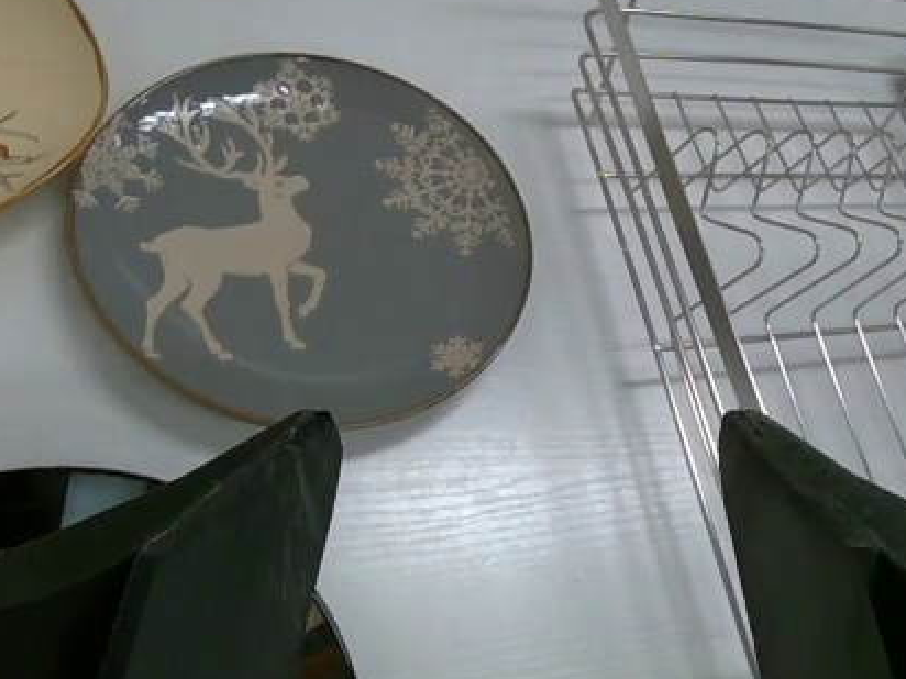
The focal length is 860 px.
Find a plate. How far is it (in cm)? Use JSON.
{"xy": [300, 236], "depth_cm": 41.8}
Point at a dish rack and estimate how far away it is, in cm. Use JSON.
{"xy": [843, 275], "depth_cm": 53.4}
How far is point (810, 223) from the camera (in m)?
0.55
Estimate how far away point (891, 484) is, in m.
0.47
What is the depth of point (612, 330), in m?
0.46
